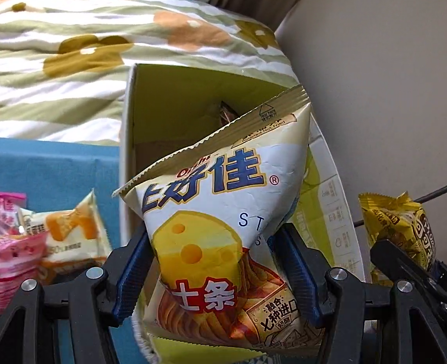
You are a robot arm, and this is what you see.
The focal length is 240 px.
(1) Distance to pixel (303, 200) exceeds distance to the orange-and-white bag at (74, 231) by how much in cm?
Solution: 12.7
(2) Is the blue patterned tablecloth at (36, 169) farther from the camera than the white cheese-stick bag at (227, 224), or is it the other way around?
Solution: blue patterned tablecloth
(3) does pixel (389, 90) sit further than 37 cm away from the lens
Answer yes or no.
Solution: Yes
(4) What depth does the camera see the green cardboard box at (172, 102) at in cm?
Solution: 30.9
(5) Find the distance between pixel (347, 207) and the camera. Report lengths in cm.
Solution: 28.3
